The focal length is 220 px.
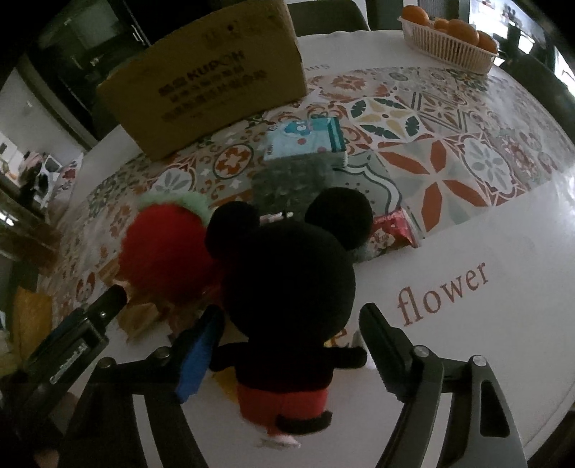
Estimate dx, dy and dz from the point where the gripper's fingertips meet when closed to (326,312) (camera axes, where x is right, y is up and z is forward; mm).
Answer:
(14, 10, -40)

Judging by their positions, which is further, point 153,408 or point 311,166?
point 311,166

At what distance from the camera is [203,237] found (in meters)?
0.141

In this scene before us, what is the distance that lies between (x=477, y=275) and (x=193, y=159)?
0.325m

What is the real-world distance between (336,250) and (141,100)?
0.266 meters

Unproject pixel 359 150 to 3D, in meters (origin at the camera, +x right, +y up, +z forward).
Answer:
(0.067, 0.096, 0.195)

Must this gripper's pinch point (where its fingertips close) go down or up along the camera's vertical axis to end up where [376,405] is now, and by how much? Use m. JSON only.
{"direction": "down", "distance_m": 0.072}

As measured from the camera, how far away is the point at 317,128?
0.179m

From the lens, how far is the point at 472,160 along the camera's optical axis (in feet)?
0.545

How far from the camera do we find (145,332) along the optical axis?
0.564 feet

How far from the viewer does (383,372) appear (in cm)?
7.5

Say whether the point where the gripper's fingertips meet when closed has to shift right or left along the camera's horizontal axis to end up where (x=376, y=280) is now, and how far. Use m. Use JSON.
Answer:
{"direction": "right", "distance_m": 0.060}

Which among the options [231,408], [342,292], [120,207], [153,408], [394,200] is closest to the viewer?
[153,408]

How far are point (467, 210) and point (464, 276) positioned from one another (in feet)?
0.204

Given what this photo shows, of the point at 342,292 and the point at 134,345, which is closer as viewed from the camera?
the point at 342,292

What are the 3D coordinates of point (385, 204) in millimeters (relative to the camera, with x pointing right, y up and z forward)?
(78, 36, 169)

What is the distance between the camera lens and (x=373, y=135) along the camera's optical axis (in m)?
0.200

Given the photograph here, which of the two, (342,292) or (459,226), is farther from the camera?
(459,226)

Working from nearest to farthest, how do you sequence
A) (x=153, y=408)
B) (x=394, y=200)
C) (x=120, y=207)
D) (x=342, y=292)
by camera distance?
(x=153, y=408) → (x=342, y=292) → (x=394, y=200) → (x=120, y=207)

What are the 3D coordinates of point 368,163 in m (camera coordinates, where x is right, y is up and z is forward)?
(0.072, 0.079, 0.187)

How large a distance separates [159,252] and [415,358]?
14.6 cm

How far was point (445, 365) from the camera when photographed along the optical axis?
0.061 meters

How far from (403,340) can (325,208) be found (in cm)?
7.4

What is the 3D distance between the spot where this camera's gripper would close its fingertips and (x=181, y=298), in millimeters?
80

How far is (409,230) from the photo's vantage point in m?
0.146

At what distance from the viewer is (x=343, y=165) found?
0.599ft

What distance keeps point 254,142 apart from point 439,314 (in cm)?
24.6
